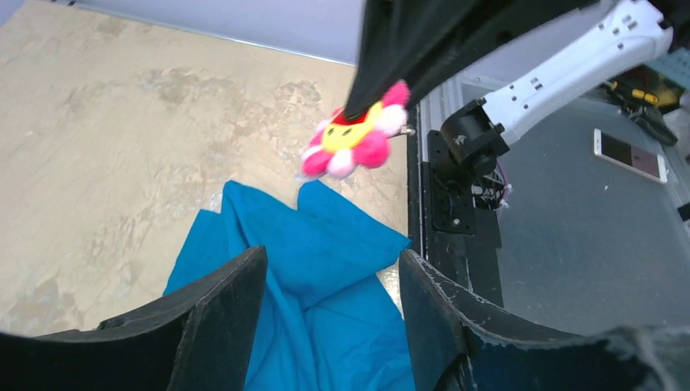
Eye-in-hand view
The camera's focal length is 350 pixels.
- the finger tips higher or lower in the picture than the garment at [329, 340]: higher
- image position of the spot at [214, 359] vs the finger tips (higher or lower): lower
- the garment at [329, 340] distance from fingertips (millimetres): 322
